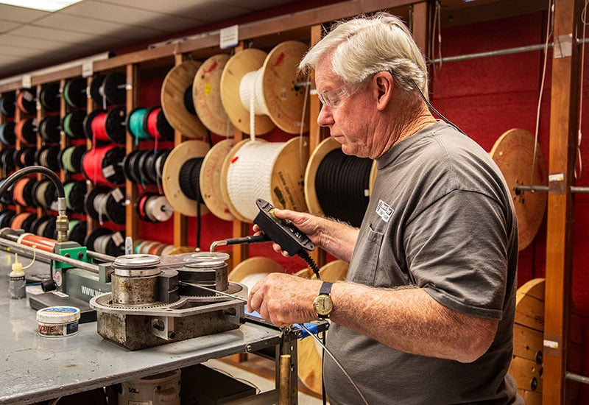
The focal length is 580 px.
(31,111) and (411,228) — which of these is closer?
(411,228)

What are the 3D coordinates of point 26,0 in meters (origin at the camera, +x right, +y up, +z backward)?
(-2.24, 1.69, -4.83)

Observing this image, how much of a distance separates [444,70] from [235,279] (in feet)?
6.77

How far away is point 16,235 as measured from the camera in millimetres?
3309

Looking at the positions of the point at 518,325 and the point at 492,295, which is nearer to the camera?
the point at 492,295

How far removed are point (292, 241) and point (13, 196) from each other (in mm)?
6698

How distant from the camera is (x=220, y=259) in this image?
193cm

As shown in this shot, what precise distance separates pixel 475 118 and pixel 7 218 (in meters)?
6.46

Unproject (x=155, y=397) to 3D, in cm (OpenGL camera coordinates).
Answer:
(-44, -61, -181)

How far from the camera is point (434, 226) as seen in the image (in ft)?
4.46

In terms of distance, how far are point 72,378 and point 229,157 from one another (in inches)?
114

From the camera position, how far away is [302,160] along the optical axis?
12.9 ft

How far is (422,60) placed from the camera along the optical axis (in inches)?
65.1

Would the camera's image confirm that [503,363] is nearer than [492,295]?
No

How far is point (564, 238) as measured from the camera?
2789 millimetres

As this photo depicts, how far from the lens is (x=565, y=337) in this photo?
9.35 ft

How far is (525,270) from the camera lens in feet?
11.7

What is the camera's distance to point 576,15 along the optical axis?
273cm

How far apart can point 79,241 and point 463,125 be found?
4.46m

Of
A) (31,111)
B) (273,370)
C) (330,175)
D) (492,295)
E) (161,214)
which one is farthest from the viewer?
(31,111)

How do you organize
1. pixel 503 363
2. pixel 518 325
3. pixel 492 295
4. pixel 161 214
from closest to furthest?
pixel 492 295, pixel 503 363, pixel 518 325, pixel 161 214

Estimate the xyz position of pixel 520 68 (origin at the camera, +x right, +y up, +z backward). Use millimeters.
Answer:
(1388, 824, -3539)

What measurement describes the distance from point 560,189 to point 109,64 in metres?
4.50
